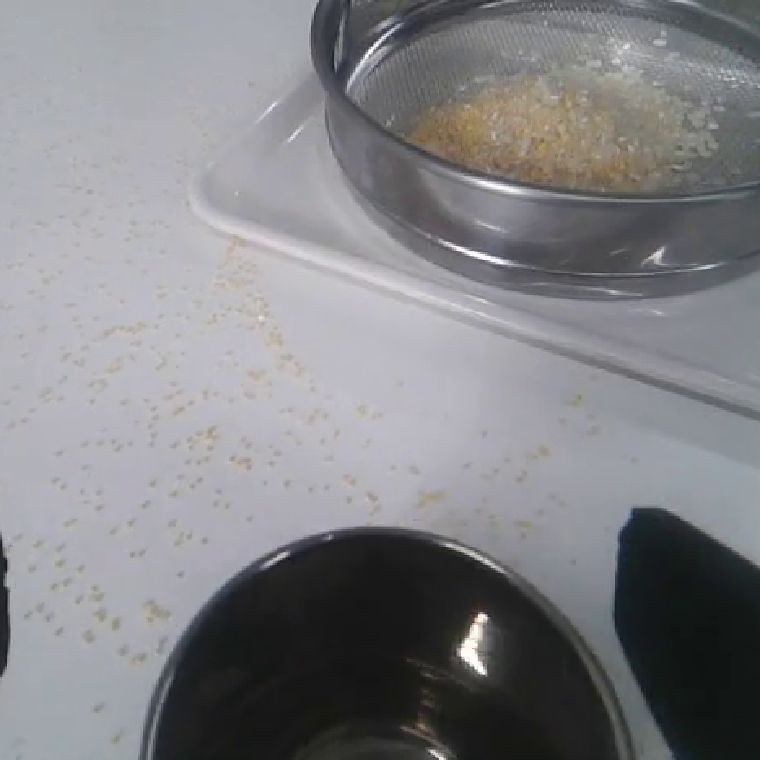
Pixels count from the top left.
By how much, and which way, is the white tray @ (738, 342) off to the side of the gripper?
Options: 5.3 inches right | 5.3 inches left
5.3 inches right
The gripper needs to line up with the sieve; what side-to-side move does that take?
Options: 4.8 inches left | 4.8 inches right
4.8 inches right
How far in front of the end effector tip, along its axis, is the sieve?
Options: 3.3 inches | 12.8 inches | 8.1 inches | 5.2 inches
5.2 inches
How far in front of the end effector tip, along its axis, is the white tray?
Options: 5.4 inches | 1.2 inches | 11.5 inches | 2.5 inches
5.4 inches
